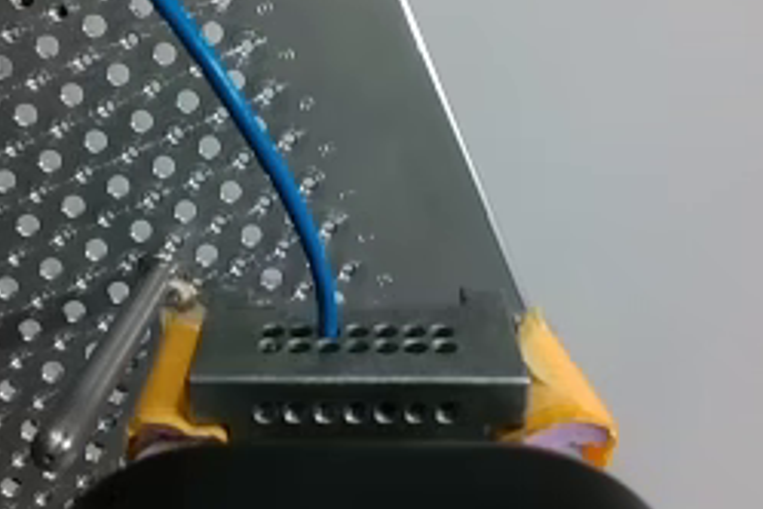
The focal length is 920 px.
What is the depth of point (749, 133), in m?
0.380
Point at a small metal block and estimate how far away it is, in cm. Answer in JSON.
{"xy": [421, 372], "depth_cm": 10.9}
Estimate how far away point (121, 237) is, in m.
0.374
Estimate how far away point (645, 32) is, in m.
0.372
